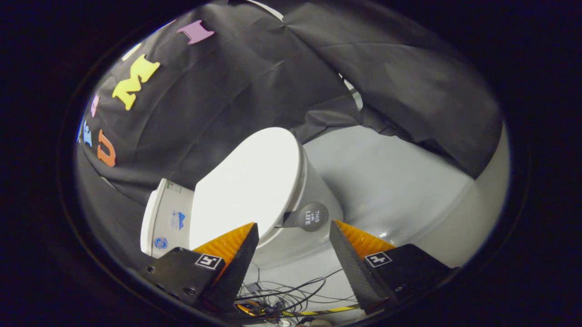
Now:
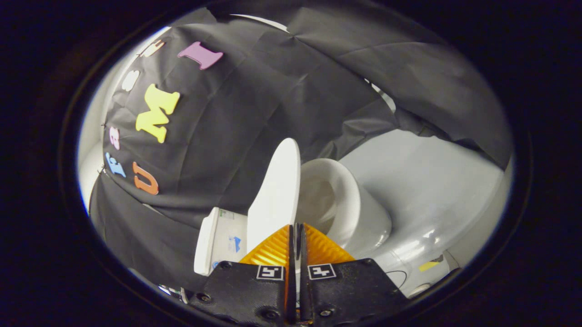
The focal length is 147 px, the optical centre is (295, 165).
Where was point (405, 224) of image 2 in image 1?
[358, 218]
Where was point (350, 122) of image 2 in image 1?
[314, 113]
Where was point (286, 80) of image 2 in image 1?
[262, 62]
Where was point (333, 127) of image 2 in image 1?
[297, 114]
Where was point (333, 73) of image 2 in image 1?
[310, 63]
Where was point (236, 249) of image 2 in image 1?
[179, 226]
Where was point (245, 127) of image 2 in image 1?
[209, 102]
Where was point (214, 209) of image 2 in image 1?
[162, 180]
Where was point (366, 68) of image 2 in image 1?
[342, 62]
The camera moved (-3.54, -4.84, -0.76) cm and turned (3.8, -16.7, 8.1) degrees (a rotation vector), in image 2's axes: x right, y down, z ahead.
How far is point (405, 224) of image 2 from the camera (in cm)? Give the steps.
In image 1: (358, 218)
Lens distortion: too large to triangulate
Depth by eye ≈ 36.2 cm
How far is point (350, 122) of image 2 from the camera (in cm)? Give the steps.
In image 1: (314, 113)
Lens distortion: too large to triangulate
Depth by eye ≈ 84.9 cm
